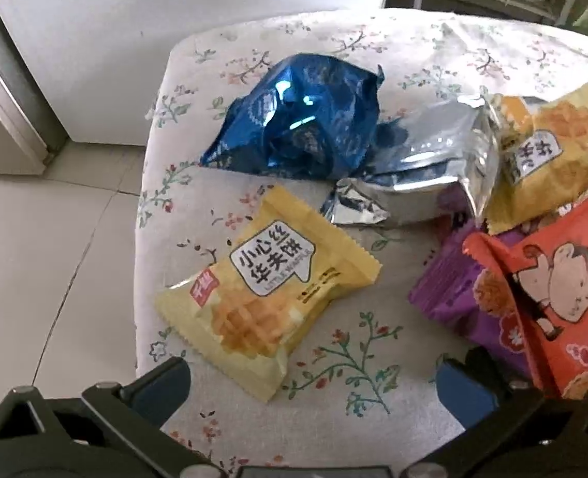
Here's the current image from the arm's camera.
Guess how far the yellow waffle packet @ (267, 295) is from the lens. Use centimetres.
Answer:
16.2 centimetres
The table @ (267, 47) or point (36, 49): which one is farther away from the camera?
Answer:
Point (36, 49)
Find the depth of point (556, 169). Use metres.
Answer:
0.133 metres
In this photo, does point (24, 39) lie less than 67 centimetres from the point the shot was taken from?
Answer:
Yes
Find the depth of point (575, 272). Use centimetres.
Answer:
10.5 centimetres
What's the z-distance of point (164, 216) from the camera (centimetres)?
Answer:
20.6 centimetres
